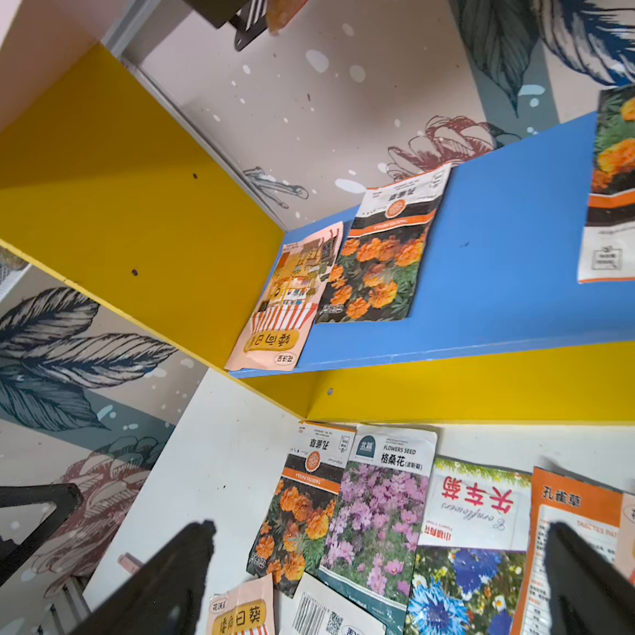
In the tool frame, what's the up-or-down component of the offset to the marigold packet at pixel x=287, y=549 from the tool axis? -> 315 mm down
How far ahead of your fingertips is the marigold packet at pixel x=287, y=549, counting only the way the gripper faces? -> Approximately 213 mm
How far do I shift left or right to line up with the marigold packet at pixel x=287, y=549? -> 99 mm left
